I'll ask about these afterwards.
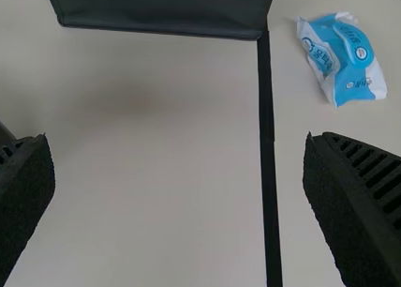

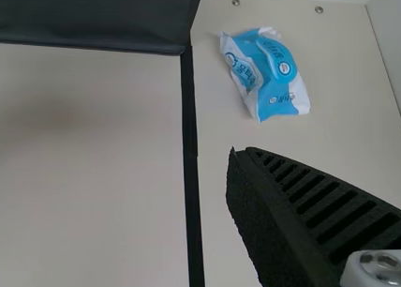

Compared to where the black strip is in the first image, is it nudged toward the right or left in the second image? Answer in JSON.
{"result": "left"}
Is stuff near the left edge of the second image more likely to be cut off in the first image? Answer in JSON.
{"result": "no"}
